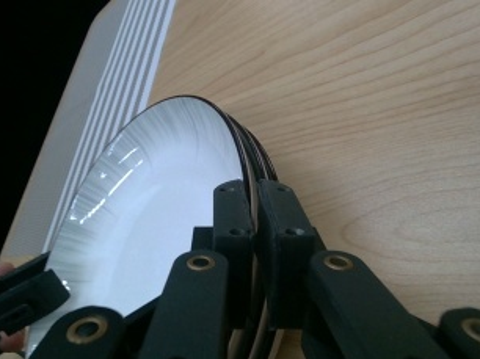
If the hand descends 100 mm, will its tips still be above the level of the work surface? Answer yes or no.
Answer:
No
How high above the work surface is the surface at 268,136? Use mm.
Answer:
0 mm
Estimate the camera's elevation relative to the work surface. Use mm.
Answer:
130 mm
